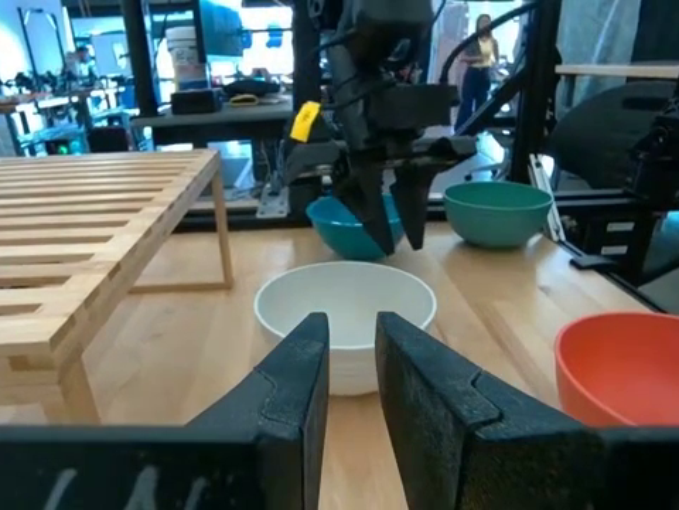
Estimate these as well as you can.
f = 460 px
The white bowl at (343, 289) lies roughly 34.2 cm from the fingertips.
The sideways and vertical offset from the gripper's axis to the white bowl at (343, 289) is 1.8 cm right and 12.6 cm down.
